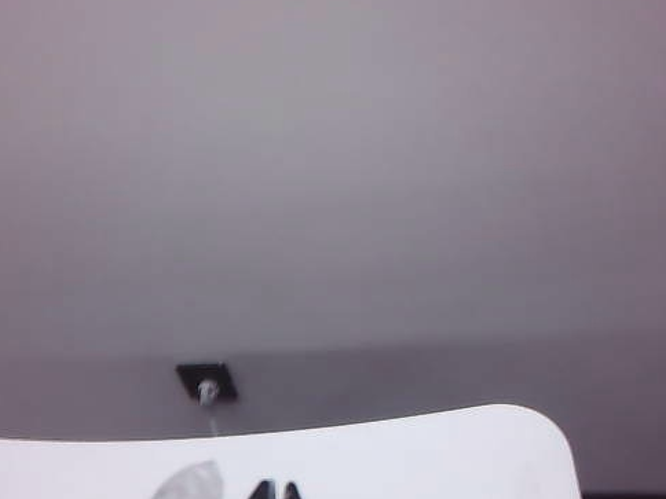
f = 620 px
At which pixel can you see a wall plate, and how far away, in meters?
(205,382), 1.030 m
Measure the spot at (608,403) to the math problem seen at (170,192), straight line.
I don't see the math problem anywhere in the frame.
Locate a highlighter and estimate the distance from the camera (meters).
This photo doesn't show any highlighter.
